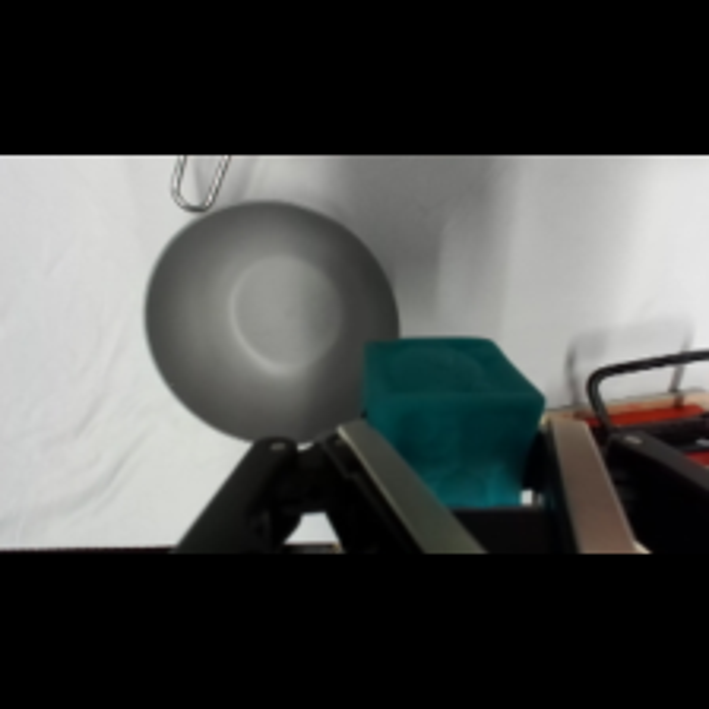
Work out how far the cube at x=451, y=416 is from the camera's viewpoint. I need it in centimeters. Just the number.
12
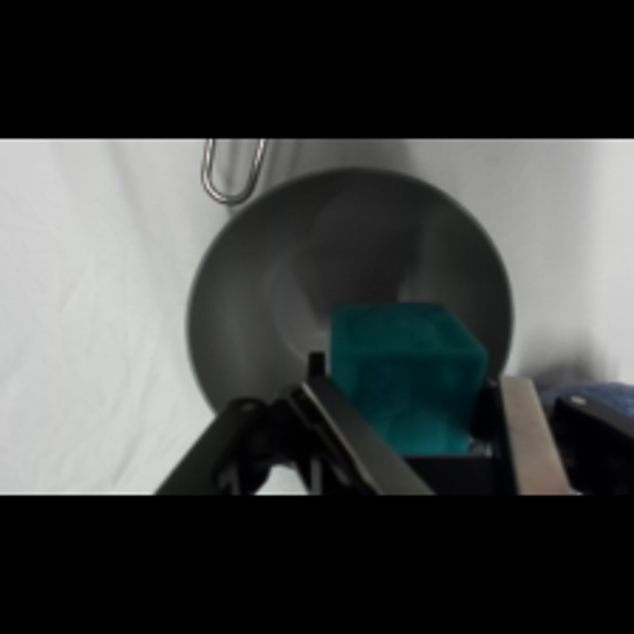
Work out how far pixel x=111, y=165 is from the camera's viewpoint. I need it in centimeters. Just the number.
21
